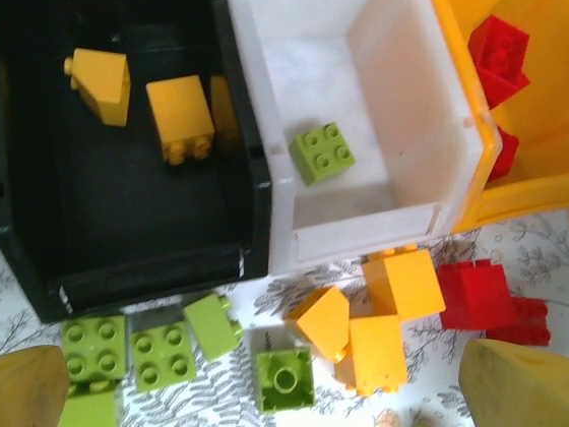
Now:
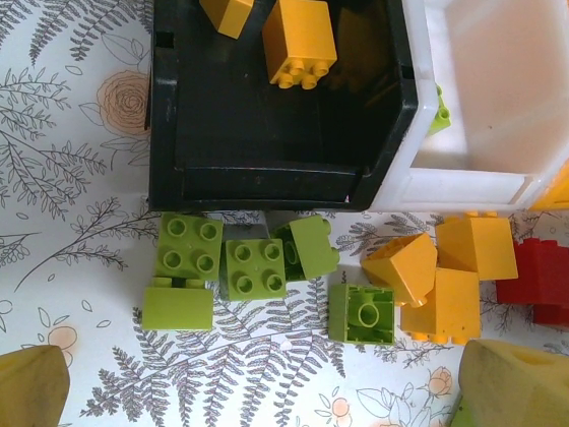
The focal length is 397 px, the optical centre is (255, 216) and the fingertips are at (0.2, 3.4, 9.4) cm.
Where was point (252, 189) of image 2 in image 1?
[138, 286]
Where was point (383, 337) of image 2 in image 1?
[305, 398]
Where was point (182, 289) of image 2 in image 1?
[81, 398]
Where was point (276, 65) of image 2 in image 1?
[160, 148]
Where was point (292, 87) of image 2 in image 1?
[184, 162]
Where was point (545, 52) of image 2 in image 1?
[427, 78]
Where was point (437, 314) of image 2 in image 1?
[356, 367]
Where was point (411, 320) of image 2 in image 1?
[340, 372]
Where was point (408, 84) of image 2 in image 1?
[259, 164]
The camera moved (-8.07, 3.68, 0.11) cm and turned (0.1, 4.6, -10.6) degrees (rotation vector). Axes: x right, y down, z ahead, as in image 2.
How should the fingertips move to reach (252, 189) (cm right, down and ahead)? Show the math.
Same point in image 1: (138, 286)
Lens distortion: small
Corrected for the turn = (138, 286) rotated by (-0.1, -4.6, 10.6) degrees = (91, 262)
Parallax in x = 91 - 252 = -161 px
Pixels from centre = 91 - 255 = -164 px
Depth = (focal length · move right - pixels from centre · move ahead) / parallax = (397 · (-8.07) - (-164) · 0.11) / (-161) = (-3203.79 - (-18.04)) / (-161) = -3185.75 / (-161) = 19.8 cm
Right of the camera = (x - centre x) · depth / focal length = (252 - 255) · 19.8 / 397 = -0.1 cm
Down from the camera = (y - centre y) · depth / focal length = (189 - 216) · 19.8 / 397 = -1.3 cm
From the fingertips = (right, down, depth) - fingertips = (-0.1, -1.3, 19.8) - (0.2, 3.4, 9.4) = (-0.3, -4.7, 10.4) cm
Would the fingertips close on that exact spot? no
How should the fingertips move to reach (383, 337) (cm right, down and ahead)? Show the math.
Same point in image 1: (305, 398)
Lens distortion: small
Corrected for the turn = (305, 398) rotated by (-0.1, -4.6, 10.6) degrees = (239, 401)
Parallax in x = 239 - 383 = -144 px
Pixels from centre = 239 - 255 = -16 px
Depth = (focal length · move right - pixels from centre · move ahead) / parallax = (397 · (-8.07) - (-16) · 0.11) / (-144) = (-3203.79 - (-1.76)) / (-144) = -3202.03 / (-144) = 22.2 cm
Right of the camera = (x - centre x) · depth / focal length = (383 - 255) · 22.2 / 397 = 7.2 cm
Down from the camera = (y - centre y) · depth / focal length = (337 - 216) · 22.2 / 397 = 6.8 cm
From the fingertips = (right, down, depth) - fingertips = (7.2, 6.8, 22.2) - (0.2, 3.4, 9.4) = (7.0, 3.4, 12.8) cm
Would the fingertips close on that exact spot? no
